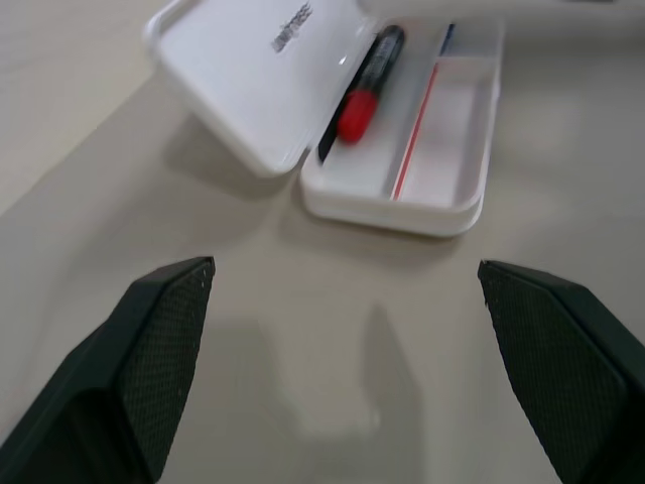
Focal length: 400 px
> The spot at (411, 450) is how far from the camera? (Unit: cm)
roughly 13.4cm
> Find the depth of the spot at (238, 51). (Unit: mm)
roughly 195mm
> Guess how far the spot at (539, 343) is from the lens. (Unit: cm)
roughly 7.6cm
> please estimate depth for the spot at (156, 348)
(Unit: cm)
roughly 6.7cm
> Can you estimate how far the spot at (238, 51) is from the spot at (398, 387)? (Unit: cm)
roughly 17.0cm
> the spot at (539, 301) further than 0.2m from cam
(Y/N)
N
